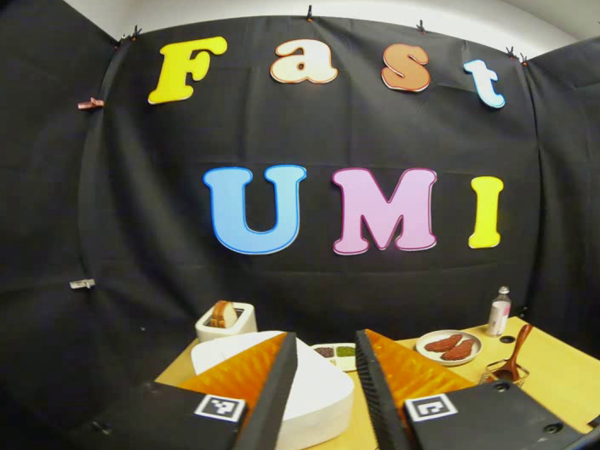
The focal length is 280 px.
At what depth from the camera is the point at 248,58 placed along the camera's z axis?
794mm

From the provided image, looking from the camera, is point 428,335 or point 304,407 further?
point 428,335

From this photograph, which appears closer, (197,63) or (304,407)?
(304,407)

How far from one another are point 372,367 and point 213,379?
0.210 ft

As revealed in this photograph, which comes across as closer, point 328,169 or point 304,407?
point 304,407

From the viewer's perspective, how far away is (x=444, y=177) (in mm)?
798

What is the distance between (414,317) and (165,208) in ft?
3.002

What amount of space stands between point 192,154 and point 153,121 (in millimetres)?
227

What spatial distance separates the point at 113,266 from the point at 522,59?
205.7 centimetres

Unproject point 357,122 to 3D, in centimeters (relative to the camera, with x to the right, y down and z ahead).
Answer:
(18.2, -37.9, 81.2)

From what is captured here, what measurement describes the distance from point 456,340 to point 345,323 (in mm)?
365

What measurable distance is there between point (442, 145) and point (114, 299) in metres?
1.305

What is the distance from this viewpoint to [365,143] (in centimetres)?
81.4

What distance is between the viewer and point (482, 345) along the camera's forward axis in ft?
1.883

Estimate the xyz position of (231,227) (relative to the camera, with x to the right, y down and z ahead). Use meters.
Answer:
(-0.211, 0.011, 0.815)

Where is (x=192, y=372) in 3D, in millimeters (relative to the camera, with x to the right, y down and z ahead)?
(-299, 459, 602)

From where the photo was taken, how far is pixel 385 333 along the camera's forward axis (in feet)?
2.718

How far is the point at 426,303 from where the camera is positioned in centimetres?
81.3

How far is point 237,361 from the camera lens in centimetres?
10.9

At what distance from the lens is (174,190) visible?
804 mm

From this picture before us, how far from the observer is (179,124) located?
0.795 metres
